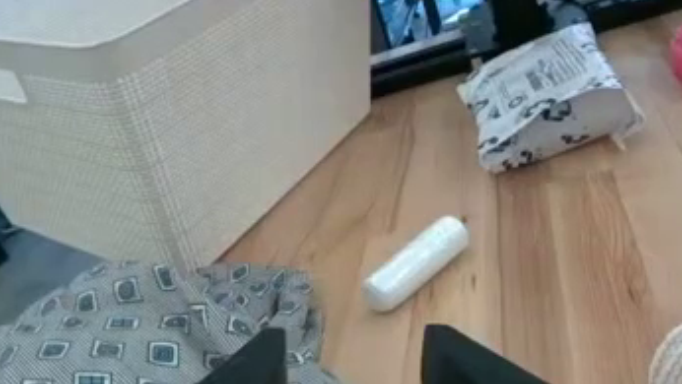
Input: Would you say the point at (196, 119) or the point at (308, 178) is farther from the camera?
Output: The point at (308, 178)
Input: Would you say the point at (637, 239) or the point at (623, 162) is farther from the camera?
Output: The point at (623, 162)
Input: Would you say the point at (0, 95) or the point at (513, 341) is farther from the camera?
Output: The point at (0, 95)
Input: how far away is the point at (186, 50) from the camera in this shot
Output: 425 millimetres
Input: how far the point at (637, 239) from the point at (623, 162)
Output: 97 millimetres
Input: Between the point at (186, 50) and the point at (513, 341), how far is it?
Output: 274 millimetres
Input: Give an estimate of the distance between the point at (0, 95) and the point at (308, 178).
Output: 288 millimetres
